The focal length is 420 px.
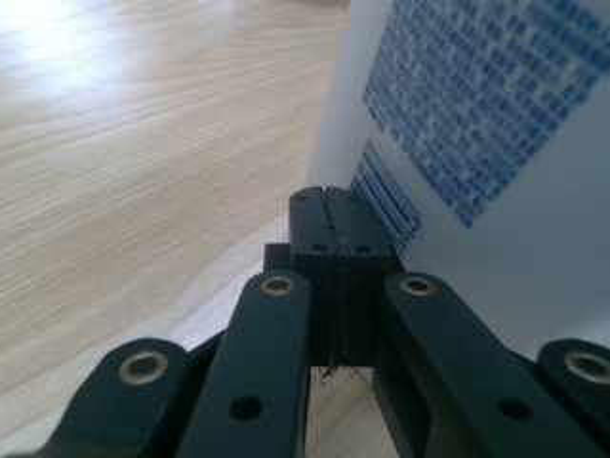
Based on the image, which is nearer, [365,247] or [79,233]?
[365,247]

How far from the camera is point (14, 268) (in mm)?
143

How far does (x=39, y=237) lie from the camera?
0.150 m

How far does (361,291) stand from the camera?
3.44 inches

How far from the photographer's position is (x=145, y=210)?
0.162m

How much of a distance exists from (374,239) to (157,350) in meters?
0.051

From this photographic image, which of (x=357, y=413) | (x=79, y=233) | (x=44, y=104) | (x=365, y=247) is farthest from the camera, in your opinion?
(x=44, y=104)

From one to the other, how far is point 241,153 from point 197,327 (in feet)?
0.265

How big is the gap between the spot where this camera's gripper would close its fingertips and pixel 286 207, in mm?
63

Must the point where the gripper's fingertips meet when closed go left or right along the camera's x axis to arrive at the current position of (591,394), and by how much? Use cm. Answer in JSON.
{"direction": "right", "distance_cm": 3.1}

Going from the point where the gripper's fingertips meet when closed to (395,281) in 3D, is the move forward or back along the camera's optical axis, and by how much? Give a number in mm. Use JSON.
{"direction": "back", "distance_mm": 33}

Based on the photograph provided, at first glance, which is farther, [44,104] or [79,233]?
[44,104]

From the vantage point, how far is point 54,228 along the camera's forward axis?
153 mm

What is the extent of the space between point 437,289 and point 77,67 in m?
0.206

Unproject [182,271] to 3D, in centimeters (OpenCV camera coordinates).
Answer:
(-4.5, 1.6, 15.0)

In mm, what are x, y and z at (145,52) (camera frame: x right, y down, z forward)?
(-83, -92, 213)

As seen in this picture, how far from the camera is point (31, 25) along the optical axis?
214mm

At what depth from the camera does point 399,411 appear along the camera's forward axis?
0.248 feet

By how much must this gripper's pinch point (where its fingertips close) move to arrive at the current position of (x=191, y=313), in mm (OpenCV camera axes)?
(-47, 27, 30)

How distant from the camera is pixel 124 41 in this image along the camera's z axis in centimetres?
21.6

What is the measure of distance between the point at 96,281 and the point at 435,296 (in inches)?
4.71

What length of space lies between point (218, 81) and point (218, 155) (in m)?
0.050

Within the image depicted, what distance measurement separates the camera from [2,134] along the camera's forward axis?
0.173 m

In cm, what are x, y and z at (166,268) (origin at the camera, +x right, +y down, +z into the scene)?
(-5.1, 1.4, 15.0)

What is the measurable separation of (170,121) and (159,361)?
0.494 feet

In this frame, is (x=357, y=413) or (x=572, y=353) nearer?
(x=572, y=353)

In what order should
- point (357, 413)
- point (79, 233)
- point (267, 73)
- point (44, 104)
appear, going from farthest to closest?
point (267, 73) > point (44, 104) > point (79, 233) > point (357, 413)
